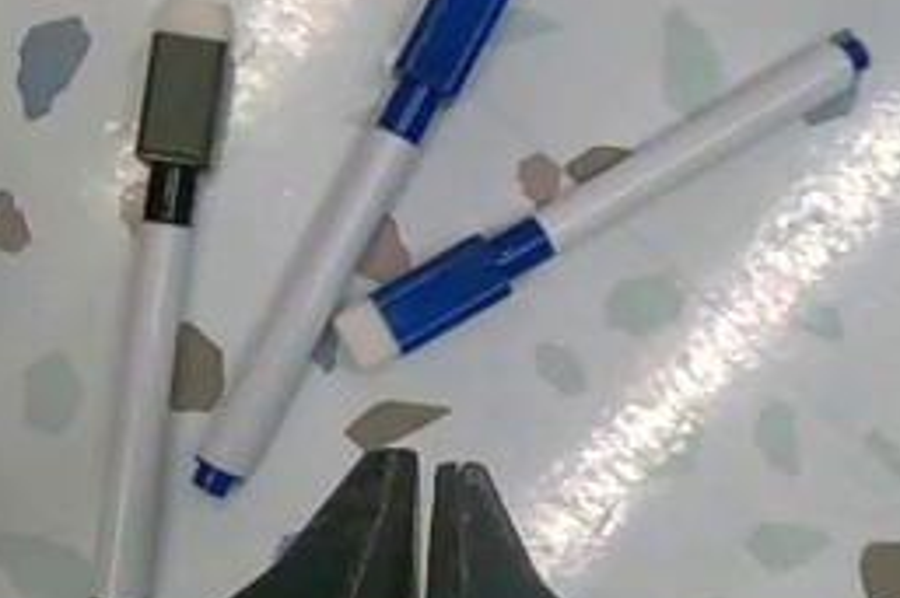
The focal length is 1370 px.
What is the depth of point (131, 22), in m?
0.25
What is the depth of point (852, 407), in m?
0.26
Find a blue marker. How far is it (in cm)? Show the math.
Pixel: (460, 285)
Opposite edges: (344, 348), (866, 55)
Size in pixels = sqrt((866 - 344)^2 + (348 - 55)^2) = 599 px
True size ≈ 11.2 cm
Depth = focal length * true size / size in pixels = 1370 * 11.2 / 599 = 25.6 cm
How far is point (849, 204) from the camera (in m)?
0.26
